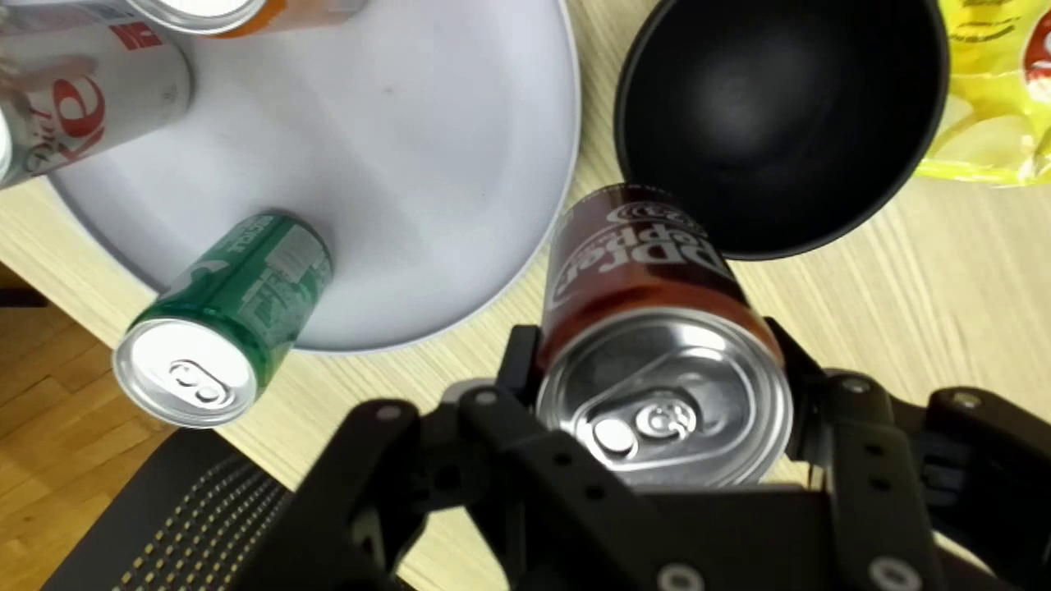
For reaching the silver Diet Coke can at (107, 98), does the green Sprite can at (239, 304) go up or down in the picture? Up.
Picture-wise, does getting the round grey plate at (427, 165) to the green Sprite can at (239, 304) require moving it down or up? Down.
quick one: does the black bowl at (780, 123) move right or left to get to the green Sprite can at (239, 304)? Left.
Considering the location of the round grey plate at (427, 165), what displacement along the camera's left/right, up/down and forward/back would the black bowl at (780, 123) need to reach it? Left by 6.5 inches, down by 0.6 inches, forward by 1.0 inches.
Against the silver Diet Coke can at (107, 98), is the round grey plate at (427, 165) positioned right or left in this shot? Right.
